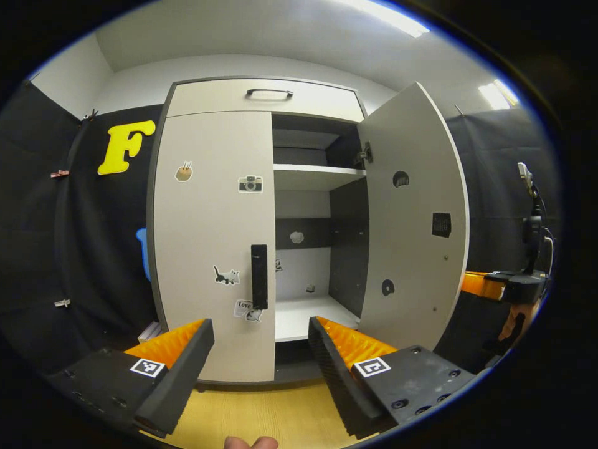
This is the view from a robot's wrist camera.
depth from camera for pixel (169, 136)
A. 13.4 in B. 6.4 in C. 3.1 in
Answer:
A
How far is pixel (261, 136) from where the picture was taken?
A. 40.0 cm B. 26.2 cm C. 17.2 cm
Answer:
A
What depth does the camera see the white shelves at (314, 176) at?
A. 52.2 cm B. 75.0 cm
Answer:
A
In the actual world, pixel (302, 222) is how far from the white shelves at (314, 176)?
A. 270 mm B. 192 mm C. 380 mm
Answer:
A
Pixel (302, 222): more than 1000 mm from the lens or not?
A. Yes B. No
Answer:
B
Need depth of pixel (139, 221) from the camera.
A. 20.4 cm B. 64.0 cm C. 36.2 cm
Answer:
B
